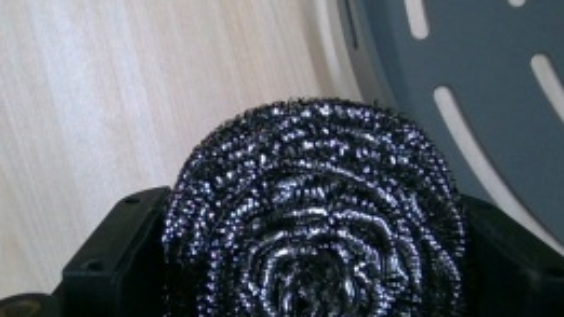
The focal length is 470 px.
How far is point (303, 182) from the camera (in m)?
0.078
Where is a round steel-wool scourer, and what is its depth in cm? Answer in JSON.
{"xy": [316, 236], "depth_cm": 7.7}
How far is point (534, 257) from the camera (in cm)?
7.1
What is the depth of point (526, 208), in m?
0.188
